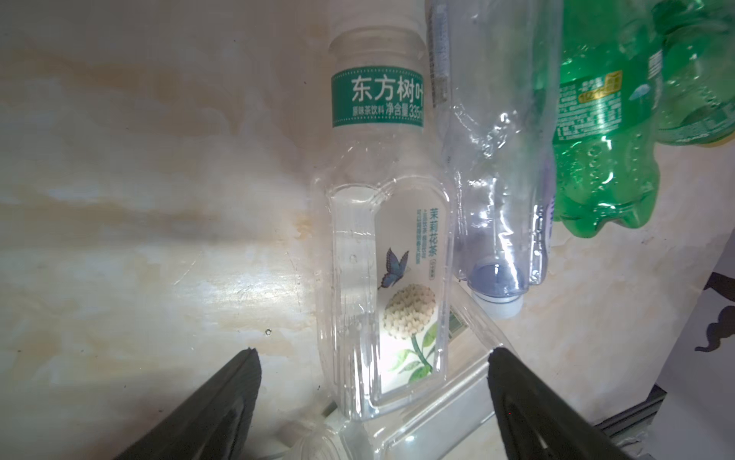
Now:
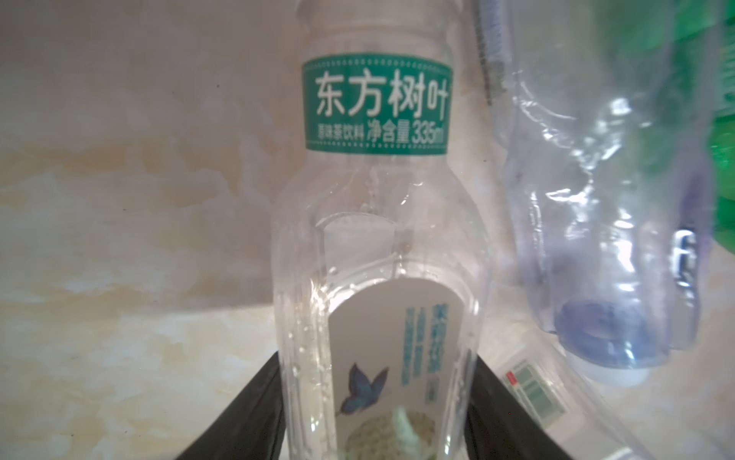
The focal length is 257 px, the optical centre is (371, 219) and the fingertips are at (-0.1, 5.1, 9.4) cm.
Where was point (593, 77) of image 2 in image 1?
[495, 98]
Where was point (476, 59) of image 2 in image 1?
[428, 74]
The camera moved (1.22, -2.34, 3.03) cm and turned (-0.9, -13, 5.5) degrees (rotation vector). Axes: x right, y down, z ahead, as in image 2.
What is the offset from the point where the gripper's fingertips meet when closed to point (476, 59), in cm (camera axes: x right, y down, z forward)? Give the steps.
In image 1: (428, 74)
Lens distortion: small, but non-square pixels can throw off triangulation
Estimated depth ≈ 10.2 cm
Right of the camera ≈ 4.2 cm
Down from the camera ≈ -5.9 cm
From the fingertips = (right, down, depth) - fingertips = (4.2, -5.9, 10.2) - (-0.1, 5.1, 9.4) = (4.3, -11.0, 0.8) cm
Between the fingers? no
